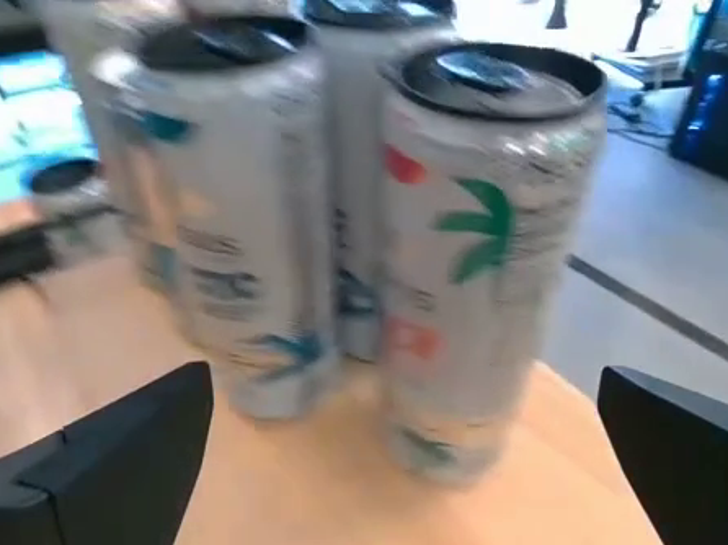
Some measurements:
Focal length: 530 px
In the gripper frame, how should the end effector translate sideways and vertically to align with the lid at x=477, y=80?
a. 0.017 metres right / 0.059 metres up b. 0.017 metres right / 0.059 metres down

a.

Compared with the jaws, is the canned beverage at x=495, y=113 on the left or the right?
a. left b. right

b.

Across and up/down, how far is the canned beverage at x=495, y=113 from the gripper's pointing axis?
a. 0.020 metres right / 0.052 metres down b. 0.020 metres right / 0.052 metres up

b.

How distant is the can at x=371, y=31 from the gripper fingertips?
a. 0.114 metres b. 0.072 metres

a.

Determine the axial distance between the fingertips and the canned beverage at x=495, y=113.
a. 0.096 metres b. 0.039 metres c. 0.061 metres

b.

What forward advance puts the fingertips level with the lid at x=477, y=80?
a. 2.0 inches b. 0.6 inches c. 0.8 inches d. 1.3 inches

a.

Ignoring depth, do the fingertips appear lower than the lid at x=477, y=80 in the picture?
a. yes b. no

a.

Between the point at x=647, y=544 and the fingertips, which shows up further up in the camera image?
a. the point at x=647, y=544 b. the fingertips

b.

